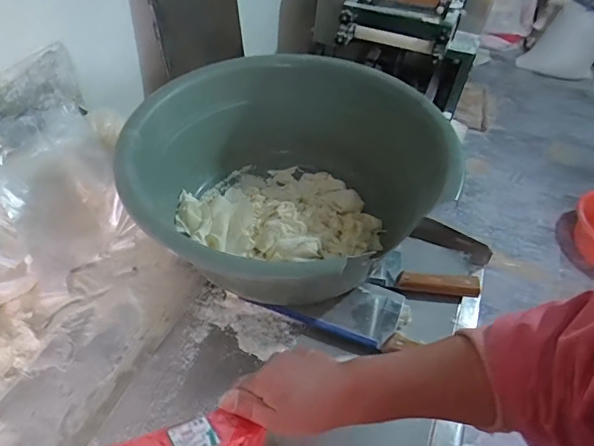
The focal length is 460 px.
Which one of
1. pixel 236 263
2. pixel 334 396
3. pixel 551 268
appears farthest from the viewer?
pixel 551 268

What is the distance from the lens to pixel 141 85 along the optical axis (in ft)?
3.481

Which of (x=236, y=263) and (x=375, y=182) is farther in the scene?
(x=375, y=182)

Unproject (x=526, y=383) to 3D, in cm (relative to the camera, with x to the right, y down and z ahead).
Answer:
(18.0, 12.6, 37.9)

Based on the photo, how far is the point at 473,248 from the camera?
786 millimetres

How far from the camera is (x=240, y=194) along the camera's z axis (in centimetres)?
79.2

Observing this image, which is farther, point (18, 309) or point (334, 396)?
point (18, 309)

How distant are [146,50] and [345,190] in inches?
23.48

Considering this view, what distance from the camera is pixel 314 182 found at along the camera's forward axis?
2.698 feet

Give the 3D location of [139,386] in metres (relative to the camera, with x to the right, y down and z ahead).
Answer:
(-0.197, 0.204, 0.568)

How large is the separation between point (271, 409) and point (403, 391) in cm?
11.6

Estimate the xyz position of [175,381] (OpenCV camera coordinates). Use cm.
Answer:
(-15.2, 19.8, 57.3)

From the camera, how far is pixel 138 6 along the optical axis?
0.980 m

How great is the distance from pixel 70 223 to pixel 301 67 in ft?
1.502

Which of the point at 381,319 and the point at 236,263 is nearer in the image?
the point at 236,263

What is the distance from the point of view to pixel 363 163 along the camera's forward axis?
78.5cm

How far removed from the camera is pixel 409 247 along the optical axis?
0.791 metres

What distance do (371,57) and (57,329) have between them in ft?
7.522

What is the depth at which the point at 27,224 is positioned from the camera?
632mm

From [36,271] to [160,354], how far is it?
22.1 cm

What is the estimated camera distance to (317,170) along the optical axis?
2.768 ft

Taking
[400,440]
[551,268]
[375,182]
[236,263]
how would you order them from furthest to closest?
[551,268] → [375,182] → [400,440] → [236,263]

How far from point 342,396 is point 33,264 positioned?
0.477m
